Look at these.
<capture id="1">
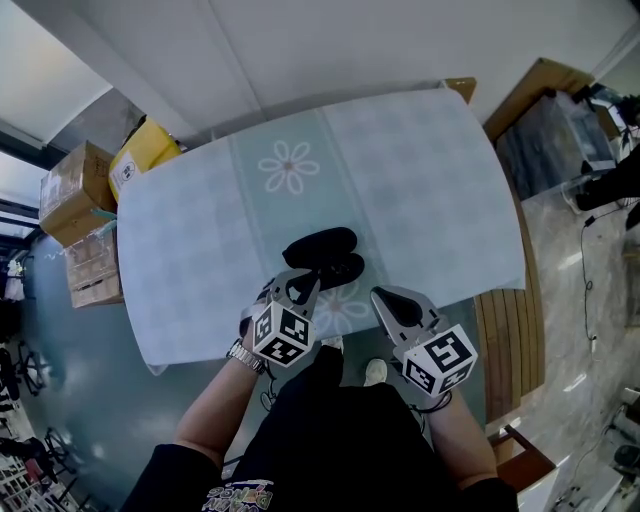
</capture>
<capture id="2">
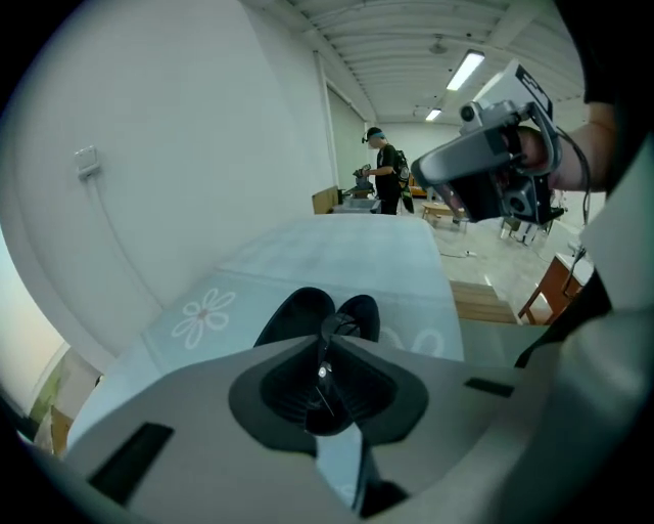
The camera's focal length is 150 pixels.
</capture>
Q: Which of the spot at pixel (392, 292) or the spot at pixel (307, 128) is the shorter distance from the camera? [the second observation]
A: spot at pixel (392, 292)
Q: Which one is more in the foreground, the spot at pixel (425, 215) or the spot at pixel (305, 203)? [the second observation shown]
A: spot at pixel (305, 203)
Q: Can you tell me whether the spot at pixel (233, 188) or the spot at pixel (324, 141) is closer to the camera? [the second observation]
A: spot at pixel (233, 188)
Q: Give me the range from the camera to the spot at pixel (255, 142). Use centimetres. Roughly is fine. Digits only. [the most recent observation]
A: 70
